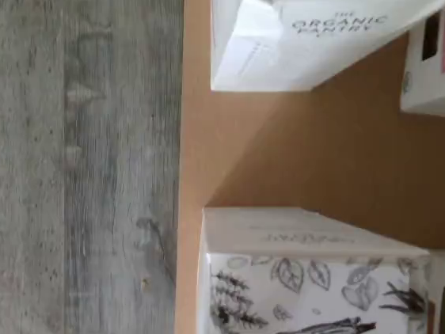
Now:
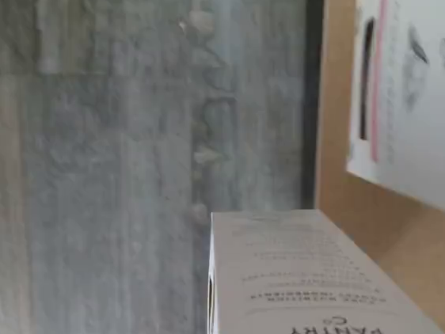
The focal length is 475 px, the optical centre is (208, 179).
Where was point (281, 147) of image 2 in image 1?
[161, 87]
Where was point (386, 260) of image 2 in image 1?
[255, 187]
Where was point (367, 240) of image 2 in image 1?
[234, 164]
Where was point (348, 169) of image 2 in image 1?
[210, 86]
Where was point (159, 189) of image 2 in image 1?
[27, 129]
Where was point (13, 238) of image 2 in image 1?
out of view
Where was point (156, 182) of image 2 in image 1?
[24, 121]
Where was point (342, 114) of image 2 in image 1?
[204, 28]
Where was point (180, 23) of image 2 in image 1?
out of view
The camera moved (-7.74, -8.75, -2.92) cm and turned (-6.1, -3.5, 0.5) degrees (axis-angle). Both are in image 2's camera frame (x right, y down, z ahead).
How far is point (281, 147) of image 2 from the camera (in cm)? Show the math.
Same point in image 1: (161, 87)
Lens distortion: small
Corrected for the turn = (161, 87) rotated by (6.1, 3.5, -0.5) degrees = (188, 34)
Disparity in y = 34 - 147 = -113 px
Pixels from centre = 34 - 179 = -145 px
Depth = (focal length * move down - pixels from centre * move ahead) / disparity = (475 * (-8.75) - (-145) * (-2.92)) / (-113) = (-4156.25 - 423.4) / (-113) = -4579.65 / (-113) = 40.5 cm
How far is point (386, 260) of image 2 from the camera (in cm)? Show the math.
Same point in image 1: (255, 187)
Lens distortion: small
Corrected for the turn = (255, 187) rotated by (6.1, 3.5, -0.5) degrees = (285, 136)
Disparity in y = 136 - 260 = -124 px
Pixels from centre = 136 - 179 = -43 px
Depth = (focal length * move down - pixels from centre * move ahead) / disparity = (475 * (-8.75) - (-43) * (-2.92)) / (-124) = (-4156.25 - 125.56) / (-124) = -4281.81 / (-124) = 34.5 cm
